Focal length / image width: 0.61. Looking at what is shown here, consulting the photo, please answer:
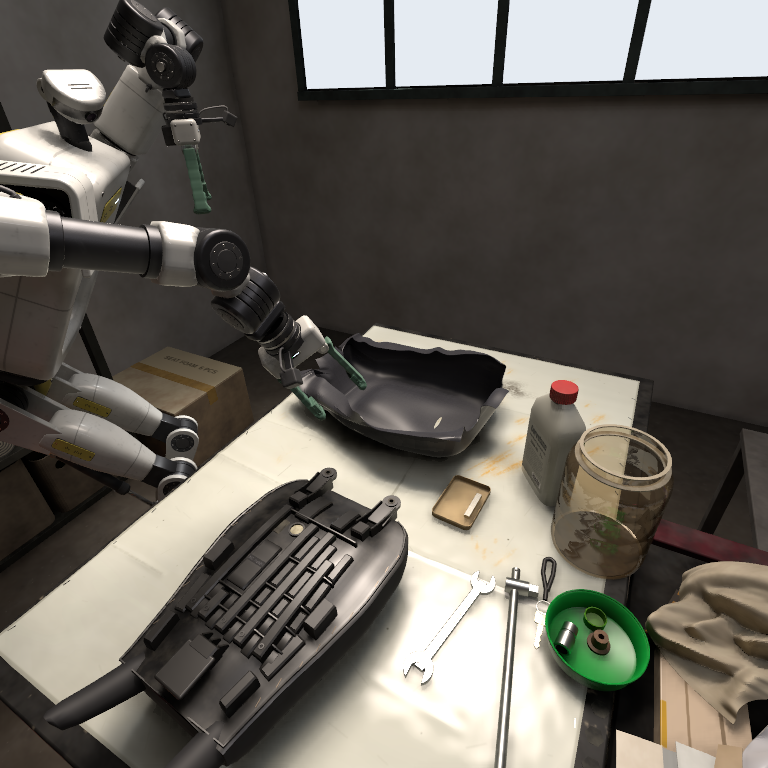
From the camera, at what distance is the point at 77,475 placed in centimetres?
186.0

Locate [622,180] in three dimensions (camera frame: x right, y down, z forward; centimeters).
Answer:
(100.1, -85.4, 200.2)

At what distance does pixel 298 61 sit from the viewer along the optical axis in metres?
2.369

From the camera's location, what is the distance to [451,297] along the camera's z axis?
104.69 inches

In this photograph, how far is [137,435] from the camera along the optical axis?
2.182 meters

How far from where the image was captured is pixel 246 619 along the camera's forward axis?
0.590 m

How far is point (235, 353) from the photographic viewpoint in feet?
9.772

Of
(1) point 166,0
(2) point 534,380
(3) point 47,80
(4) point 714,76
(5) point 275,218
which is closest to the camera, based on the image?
(3) point 47,80

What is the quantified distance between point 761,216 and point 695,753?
79.76 inches

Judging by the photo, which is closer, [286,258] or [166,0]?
[166,0]

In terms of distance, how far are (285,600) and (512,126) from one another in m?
2.163

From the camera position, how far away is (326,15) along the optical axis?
2.224 metres

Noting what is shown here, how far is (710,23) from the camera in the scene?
164.1cm

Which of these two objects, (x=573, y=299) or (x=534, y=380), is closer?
(x=534, y=380)

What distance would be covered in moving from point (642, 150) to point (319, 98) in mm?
1530

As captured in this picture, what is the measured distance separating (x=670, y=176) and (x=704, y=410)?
1112mm

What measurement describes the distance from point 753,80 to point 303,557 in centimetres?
211.8

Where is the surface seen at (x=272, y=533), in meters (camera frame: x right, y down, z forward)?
(-0.164, 0.220, 0.703)

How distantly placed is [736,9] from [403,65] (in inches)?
49.16

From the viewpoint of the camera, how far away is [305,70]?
2401 mm

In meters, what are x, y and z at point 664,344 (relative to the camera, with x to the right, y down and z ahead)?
(1.320, -0.186, 2.245)

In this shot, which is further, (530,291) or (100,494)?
(530,291)

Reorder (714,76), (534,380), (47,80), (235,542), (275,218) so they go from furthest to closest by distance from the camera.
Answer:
(275,218) → (714,76) → (534,380) → (47,80) → (235,542)
